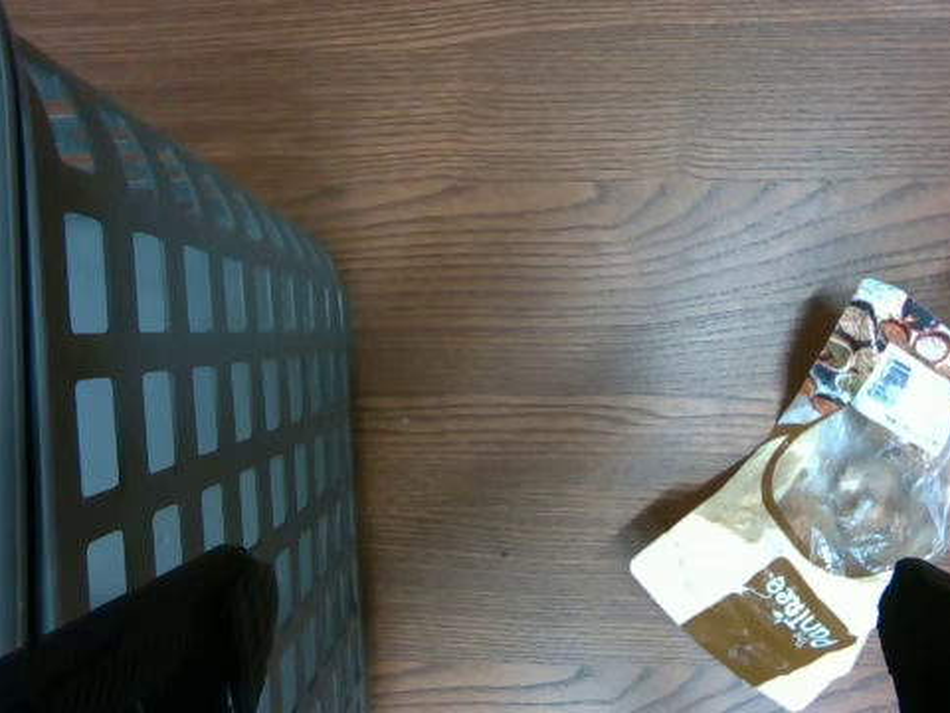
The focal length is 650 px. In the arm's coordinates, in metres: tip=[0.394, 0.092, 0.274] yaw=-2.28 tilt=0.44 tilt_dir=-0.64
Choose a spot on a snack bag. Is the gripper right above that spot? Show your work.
Snack bag: at (909, 434)
Spot straight below the gripper: (584, 406)
Error right in the picture ≈ 0.166 m
Error up in the picture ≈ -0.008 m
Picture right, in the arm's axes = (cos(yaw), sin(yaw)) = (cos(-2.28), sin(-2.28)) = (-0.651, -0.759)
Picture up, in the arm's axes = (-sin(yaw), cos(yaw)) = (0.759, -0.651)
Move = error right × picture right + error up × picture up = 0.166 × (-0.651, -0.759) + (-0.008) × (0.759, -0.651) = (-0.114, -0.121) m
Target = tip + move = (0.394, 0.092) + (-0.114, -0.121) = (0.280, -0.029) m
Length of the move = √((-0.114)² + (-0.121)²) = 0.166 m
Lined up (within 0.02 m)? 0.166 ≥ 0.02, so no
